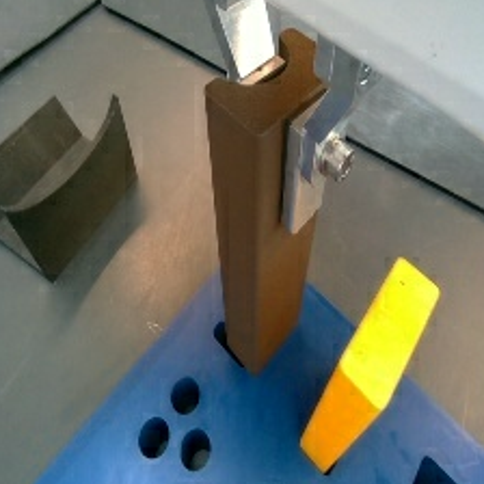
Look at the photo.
### Which way, right or left, is the wrong direction to pan the camera to centre the tall yellow notched block seen at (x=368, y=372)?
[1] right [2] left
2

### Which side of centre, right or left, is the only one the tall yellow notched block seen at (x=368, y=372) is present in?
[1] left [2] right
2

